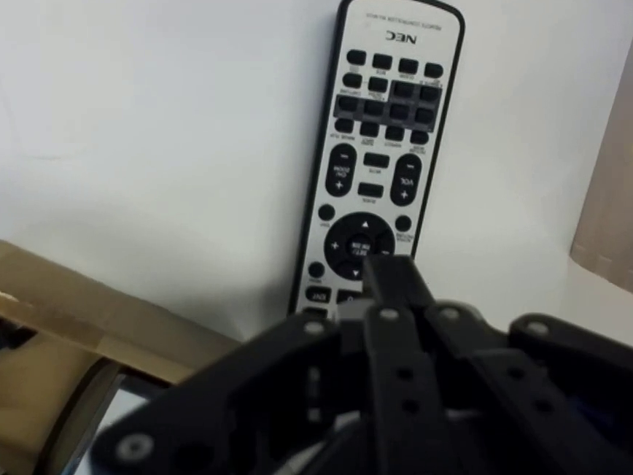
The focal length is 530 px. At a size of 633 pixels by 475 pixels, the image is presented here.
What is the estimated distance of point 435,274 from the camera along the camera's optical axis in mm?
257

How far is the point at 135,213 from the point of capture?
0.227m

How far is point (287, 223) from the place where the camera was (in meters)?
0.237

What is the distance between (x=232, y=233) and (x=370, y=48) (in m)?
0.096

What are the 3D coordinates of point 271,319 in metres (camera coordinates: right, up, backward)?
(-0.021, -0.038, -0.247)

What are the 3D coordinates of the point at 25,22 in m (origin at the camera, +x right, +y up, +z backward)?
(-0.113, 0.084, -0.203)

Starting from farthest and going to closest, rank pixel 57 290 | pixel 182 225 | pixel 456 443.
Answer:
pixel 182 225 → pixel 57 290 → pixel 456 443

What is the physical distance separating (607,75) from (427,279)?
120 millimetres

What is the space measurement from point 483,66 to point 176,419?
20.3cm

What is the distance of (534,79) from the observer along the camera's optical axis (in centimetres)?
23.9

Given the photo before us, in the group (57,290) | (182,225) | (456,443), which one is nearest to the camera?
(456,443)

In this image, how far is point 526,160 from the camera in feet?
0.814

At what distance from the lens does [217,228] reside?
0.233 metres

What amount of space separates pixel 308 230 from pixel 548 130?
0.119m

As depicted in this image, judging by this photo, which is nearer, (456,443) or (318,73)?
(456,443)

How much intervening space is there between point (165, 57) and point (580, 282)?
0.219 metres

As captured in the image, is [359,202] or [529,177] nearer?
[359,202]

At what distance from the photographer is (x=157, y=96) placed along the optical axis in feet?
0.709

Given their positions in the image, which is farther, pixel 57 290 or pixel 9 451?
pixel 9 451

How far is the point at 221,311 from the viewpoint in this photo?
243mm

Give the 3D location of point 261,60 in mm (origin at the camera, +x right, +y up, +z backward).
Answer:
(-23, 73, -218)

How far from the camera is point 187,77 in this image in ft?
0.708

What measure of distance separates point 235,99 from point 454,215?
11.2cm
